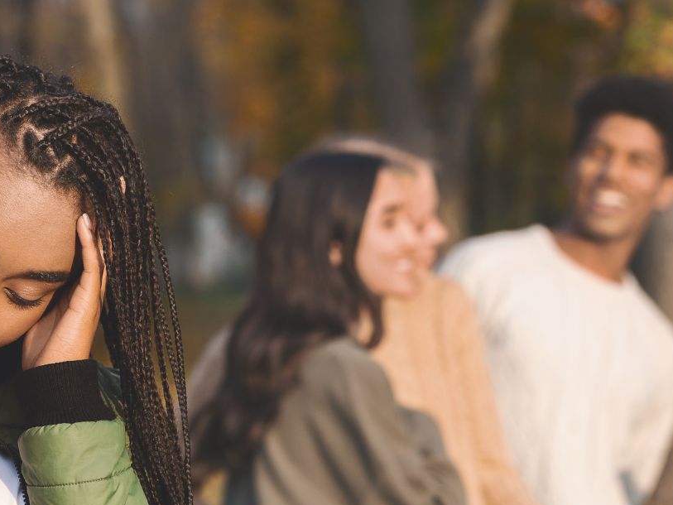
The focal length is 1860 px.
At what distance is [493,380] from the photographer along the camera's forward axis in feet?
15.3

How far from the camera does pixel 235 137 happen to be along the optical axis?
2867 centimetres

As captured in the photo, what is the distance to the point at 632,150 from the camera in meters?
4.87

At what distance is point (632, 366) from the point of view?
4.66 m

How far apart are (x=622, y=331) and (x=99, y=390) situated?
2.63 metres

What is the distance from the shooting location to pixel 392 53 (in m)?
14.1

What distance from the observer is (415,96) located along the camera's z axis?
1408cm

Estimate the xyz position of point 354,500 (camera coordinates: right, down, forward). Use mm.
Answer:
(36, 485, 3636)

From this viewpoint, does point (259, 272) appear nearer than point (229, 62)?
Yes

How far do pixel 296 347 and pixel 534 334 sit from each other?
1.06 metres

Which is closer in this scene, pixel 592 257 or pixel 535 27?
pixel 592 257

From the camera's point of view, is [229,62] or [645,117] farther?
[229,62]

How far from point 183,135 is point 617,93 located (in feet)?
97.8

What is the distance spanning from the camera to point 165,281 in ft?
8.03

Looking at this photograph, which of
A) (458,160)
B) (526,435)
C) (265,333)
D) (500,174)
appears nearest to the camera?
(265,333)

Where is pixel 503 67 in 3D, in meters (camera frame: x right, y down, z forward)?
(1.98, -2.19, 21.96)

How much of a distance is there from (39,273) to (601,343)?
2.64 m

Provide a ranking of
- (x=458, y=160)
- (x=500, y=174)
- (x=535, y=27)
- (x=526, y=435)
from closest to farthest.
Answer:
1. (x=526, y=435)
2. (x=458, y=160)
3. (x=535, y=27)
4. (x=500, y=174)

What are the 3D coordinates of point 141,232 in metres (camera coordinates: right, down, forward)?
(-0.25, -0.03, 2.35)

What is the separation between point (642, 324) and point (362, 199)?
1.20m

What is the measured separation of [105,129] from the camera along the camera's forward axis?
231 centimetres

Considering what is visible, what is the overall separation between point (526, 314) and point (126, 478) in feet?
8.20

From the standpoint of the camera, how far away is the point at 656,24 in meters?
12.4
